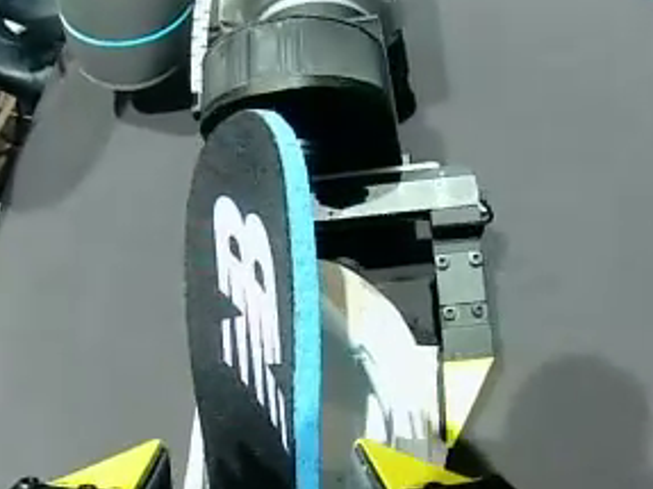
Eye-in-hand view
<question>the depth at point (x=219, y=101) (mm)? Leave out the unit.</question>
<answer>147</answer>
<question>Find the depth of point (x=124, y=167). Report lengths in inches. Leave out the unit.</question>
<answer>13.8</answer>
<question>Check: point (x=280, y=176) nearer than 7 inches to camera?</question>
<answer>yes</answer>
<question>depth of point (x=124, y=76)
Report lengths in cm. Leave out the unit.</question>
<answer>31.9</answer>
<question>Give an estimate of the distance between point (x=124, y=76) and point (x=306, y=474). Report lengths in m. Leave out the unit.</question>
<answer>0.319</answer>
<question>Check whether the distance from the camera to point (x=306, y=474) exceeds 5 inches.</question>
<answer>no</answer>
